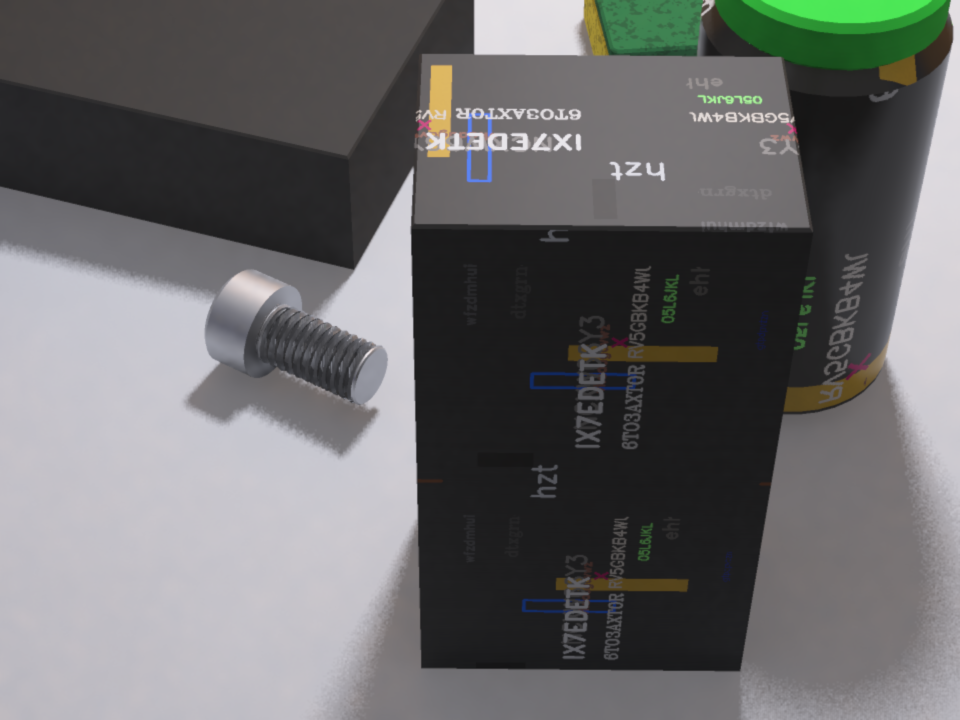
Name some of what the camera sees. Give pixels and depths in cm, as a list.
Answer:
- bolt (289, 339): 60.8 cm

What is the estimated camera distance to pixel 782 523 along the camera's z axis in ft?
1.925

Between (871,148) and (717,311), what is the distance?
0.111 meters

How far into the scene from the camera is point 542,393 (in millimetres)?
471

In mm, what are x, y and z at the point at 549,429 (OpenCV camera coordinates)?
(17, 17, 479)

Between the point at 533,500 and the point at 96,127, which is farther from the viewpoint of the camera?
the point at 96,127

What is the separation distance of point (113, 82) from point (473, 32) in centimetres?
14.7

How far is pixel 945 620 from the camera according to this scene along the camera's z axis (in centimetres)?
56.2

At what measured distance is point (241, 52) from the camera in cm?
66.8

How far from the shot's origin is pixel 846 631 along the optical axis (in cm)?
55.9

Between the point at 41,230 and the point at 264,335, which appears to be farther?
the point at 41,230

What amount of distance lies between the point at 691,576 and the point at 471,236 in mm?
131

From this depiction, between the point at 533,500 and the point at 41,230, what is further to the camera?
the point at 41,230

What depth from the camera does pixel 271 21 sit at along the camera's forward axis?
680 mm

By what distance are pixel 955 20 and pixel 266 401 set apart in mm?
324

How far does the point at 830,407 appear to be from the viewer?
0.611m

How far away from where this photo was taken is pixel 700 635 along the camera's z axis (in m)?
0.536

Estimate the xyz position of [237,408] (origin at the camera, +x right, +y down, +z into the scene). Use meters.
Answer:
(-0.075, 0.015, 0.618)
